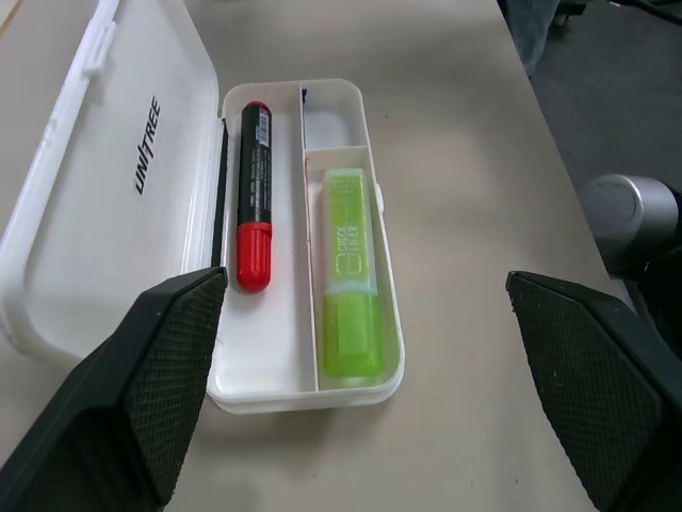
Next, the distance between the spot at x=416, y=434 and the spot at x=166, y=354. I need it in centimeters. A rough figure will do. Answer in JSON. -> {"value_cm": 13}
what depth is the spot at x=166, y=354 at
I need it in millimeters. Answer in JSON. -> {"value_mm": 69}
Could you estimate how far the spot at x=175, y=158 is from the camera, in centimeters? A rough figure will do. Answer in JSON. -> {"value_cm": 19}
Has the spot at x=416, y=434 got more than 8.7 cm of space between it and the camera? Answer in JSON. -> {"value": true}
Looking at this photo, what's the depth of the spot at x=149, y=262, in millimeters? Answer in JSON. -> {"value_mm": 159}
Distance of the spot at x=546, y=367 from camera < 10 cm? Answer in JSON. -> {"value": true}
